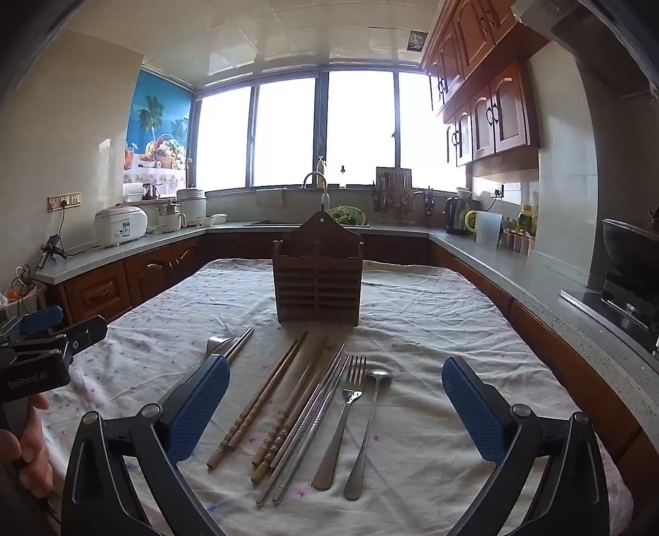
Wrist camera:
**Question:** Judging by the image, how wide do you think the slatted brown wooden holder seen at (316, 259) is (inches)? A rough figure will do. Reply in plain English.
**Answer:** In reality, the slatted brown wooden holder seen at (316, 259) is 6 in wide.

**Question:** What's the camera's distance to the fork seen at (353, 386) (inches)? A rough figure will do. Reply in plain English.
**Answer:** The camera is separated from the fork seen at (353, 386) by 11 in.

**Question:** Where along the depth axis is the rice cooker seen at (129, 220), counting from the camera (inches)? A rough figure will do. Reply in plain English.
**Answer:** In camera coordinates, the rice cooker seen at (129, 220) has a depth of 41 in.

